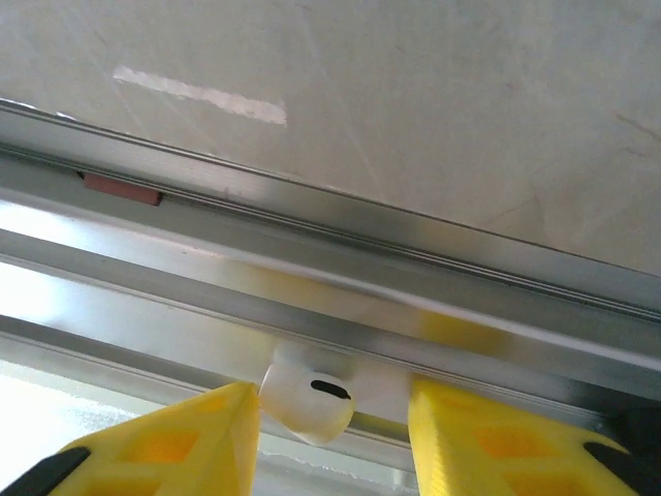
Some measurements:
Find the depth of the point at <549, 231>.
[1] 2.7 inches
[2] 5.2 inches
[1] 2.7 inches

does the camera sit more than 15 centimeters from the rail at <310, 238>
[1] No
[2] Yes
[1] No

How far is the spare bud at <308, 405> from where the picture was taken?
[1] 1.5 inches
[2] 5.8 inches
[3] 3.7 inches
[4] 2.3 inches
[3] 3.7 inches

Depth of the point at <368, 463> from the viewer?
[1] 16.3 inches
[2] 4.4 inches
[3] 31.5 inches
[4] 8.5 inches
[2] 4.4 inches

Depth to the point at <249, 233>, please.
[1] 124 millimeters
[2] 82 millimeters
[2] 82 millimeters

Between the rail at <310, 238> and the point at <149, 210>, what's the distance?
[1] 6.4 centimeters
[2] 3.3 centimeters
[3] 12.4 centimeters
[2] 3.3 centimeters

